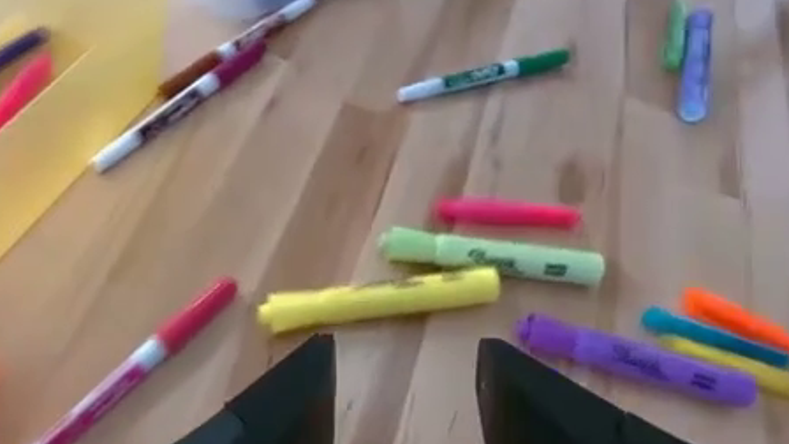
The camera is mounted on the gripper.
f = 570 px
Q1. right shift needed to reach the green marker @ <530, 66>?
A: No
B: Yes
A1. B

Q2. Which way must you shift to be aligned with the yellow marker @ <464, 288>: left or right?
A: right
B: left
A2. A

Q3. Based on the wrist camera, what up or down move of the end effector aligns it with the green marker @ <530, 66>?
A: down 2.1 inches
B: up 2.1 inches
A3. B

Q4. you're the gripper. is the purple marker @ <613, 353> less than 10 inches from your fingertips?
A: No
B: Yes
A4. B

Q5. Camera-to-yellow marker @ <464, 288> range?
A: 5.7 inches
B: 11.3 inches
C: 22.2 inches
A5. B

Q6. Along the approach vector, what's the offset from the TCP to the green marker @ <530, 66>?
A: 52.9 inches
B: 25.9 inches
C: 12.7 inches
A6. C

